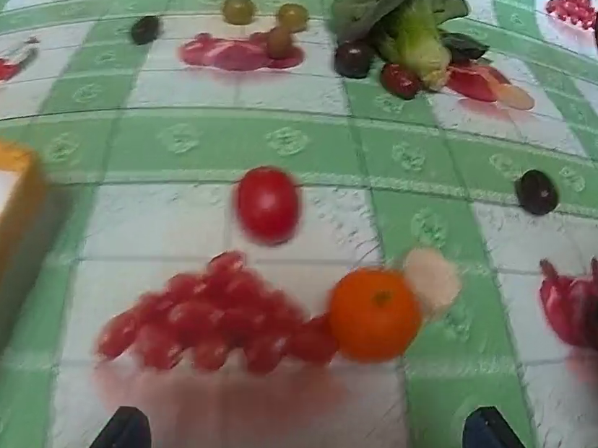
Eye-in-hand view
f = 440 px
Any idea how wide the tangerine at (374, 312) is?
About 3.3 cm.
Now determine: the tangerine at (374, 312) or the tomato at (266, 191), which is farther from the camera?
The tomato.
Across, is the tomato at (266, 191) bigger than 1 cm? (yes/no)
Yes.
